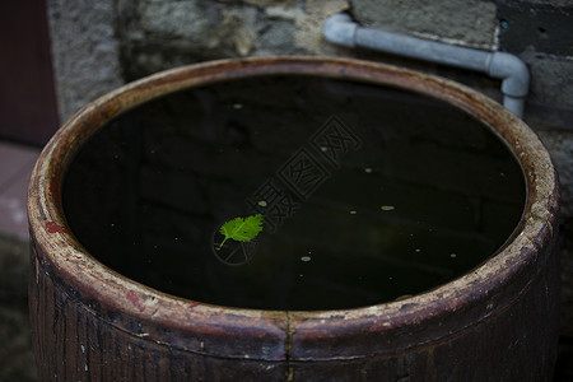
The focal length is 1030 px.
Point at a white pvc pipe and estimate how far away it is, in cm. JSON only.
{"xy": [438, 55], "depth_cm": 158.8}
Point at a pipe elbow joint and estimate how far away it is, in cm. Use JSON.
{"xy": [511, 74], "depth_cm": 153.6}
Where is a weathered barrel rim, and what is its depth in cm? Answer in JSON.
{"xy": [276, 320], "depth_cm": 108.7}
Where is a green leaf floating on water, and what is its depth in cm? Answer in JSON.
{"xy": [241, 229], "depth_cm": 128.4}
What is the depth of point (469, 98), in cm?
143.9
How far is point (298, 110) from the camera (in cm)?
154.7
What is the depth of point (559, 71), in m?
1.521
